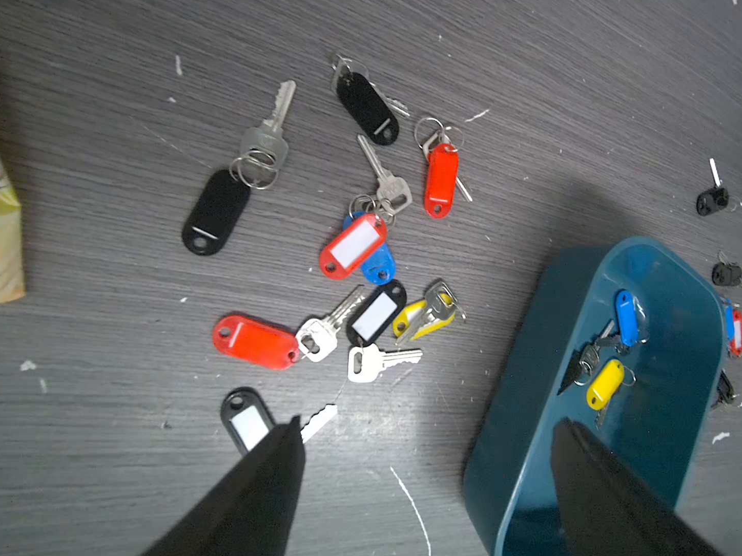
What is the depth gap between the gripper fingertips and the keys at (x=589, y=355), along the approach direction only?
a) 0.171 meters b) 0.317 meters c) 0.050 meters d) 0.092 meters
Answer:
a) 0.171 meters
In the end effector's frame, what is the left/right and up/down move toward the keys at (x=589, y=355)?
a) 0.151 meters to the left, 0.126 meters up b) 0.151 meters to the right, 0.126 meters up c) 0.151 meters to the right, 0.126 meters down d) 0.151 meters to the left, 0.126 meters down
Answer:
c) 0.151 meters to the right, 0.126 meters down
